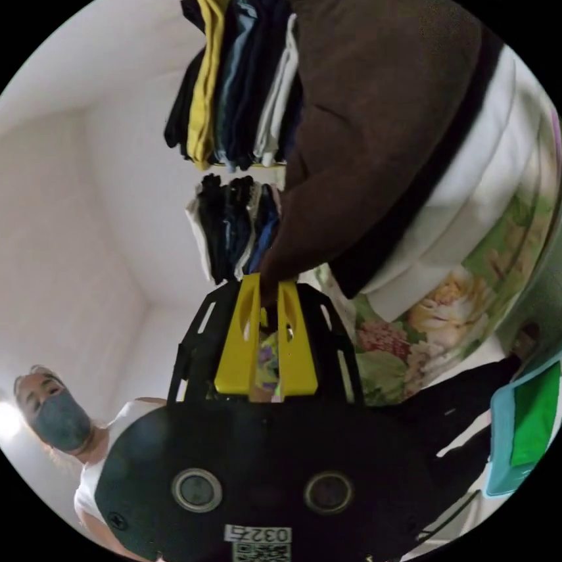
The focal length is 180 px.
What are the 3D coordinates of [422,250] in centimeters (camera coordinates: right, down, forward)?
(10.0, -2.0, 10.8)

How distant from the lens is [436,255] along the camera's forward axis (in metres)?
0.10

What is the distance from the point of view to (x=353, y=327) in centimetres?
24.7

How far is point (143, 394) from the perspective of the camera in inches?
57.05

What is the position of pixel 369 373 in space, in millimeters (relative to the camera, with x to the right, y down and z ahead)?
(123, 128, 224)

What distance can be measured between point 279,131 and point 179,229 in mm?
1527

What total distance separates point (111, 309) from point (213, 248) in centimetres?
193.4

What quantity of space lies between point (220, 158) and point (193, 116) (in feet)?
0.29

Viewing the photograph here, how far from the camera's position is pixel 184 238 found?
5.002 ft

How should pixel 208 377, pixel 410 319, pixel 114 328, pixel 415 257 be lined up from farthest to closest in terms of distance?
pixel 114 328, pixel 410 319, pixel 415 257, pixel 208 377

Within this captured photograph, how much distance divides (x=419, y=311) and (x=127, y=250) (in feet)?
7.65

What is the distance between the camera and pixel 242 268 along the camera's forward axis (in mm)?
579

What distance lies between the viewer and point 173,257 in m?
1.67

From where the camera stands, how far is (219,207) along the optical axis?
0.46 m

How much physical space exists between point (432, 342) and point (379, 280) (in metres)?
0.09

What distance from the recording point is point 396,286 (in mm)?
138

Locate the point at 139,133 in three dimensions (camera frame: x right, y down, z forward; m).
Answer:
(-1.066, -1.121, 0.861)

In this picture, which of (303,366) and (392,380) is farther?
(392,380)

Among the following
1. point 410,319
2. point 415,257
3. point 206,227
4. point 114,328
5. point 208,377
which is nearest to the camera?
point 208,377

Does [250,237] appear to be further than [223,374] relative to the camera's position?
Yes

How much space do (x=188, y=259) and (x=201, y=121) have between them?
1700mm

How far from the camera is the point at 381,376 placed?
8.02 inches

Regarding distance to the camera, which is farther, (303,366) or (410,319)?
(410,319)
